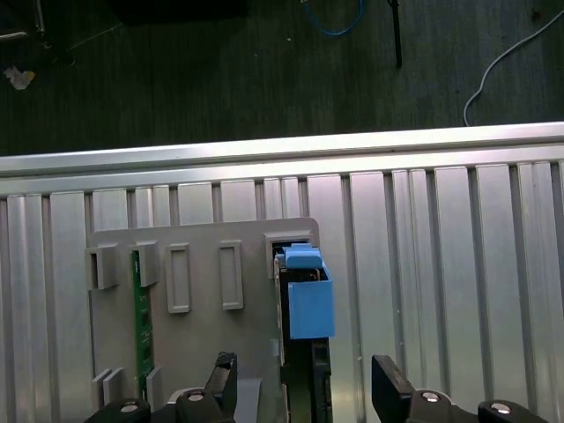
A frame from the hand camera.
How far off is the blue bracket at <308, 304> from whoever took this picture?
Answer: 16.1 cm
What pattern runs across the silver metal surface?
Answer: Parallel grooves
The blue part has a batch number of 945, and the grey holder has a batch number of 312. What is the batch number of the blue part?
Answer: 945
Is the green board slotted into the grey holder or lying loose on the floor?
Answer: Slotted into the holder
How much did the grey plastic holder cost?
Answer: Can't tell from the photo
